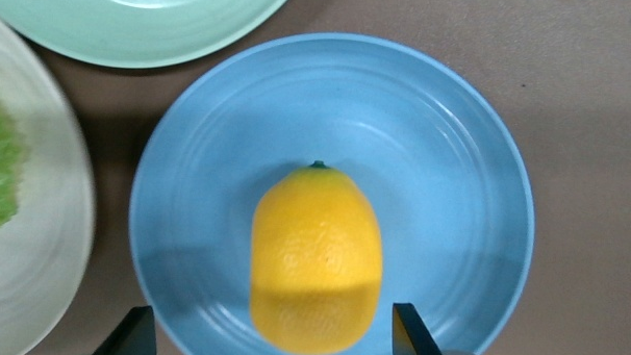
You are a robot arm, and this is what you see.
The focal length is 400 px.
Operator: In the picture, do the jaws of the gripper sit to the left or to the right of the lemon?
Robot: left
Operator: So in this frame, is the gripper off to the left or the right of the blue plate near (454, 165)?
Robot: left
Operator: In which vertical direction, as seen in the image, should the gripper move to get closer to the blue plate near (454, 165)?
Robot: up
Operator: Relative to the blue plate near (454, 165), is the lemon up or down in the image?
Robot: down
